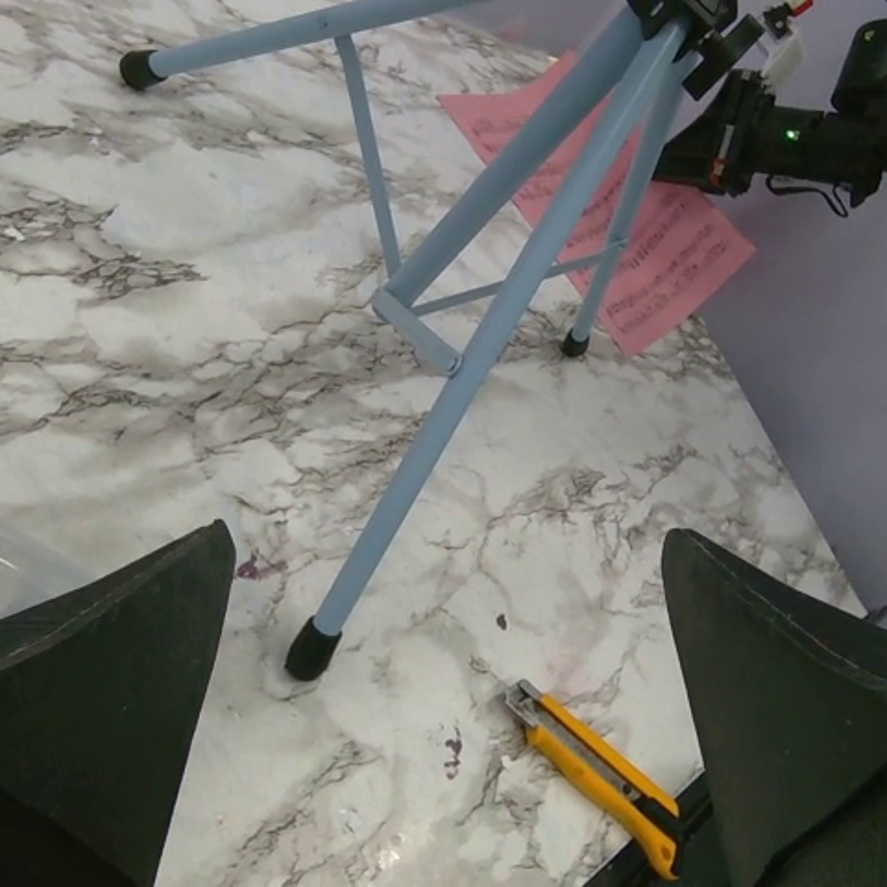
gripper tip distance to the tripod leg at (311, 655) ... 19.6 cm
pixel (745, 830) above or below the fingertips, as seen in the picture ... below
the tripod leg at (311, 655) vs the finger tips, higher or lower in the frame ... lower
